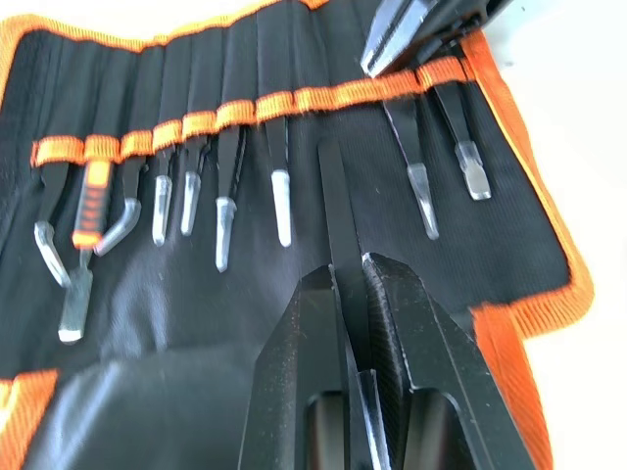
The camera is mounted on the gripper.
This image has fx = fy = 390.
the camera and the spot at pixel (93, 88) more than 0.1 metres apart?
yes
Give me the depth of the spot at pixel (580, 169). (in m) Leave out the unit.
0.120
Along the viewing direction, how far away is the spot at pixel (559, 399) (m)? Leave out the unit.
0.093
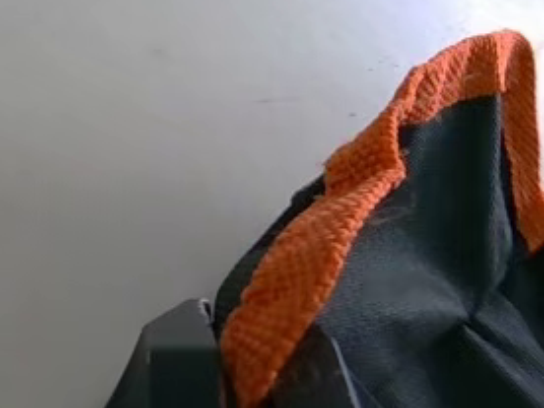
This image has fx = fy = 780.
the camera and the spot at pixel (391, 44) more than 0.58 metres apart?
no
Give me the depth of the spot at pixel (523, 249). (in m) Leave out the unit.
0.162
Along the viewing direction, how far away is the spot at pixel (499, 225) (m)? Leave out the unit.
0.154
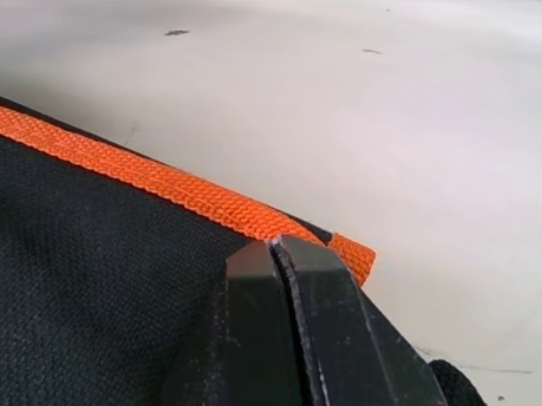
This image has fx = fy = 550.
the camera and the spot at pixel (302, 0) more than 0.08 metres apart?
yes
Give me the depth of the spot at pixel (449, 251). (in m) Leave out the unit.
0.131
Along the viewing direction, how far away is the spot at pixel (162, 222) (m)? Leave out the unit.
0.106
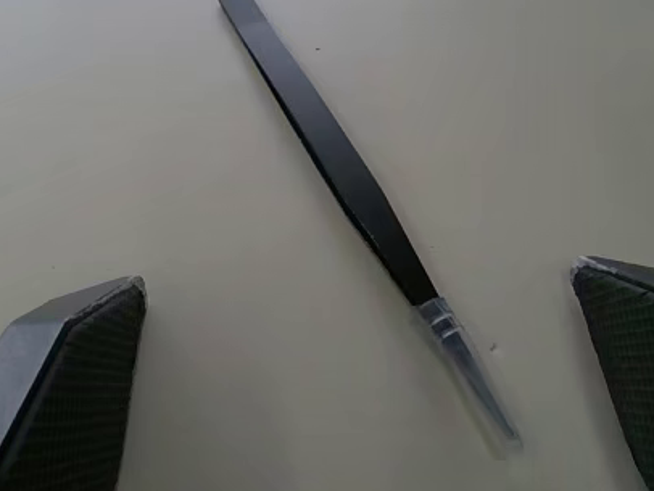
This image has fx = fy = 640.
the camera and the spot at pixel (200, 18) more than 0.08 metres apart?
yes
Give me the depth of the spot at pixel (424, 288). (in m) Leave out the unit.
0.103
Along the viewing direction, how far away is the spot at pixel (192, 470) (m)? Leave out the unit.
0.087
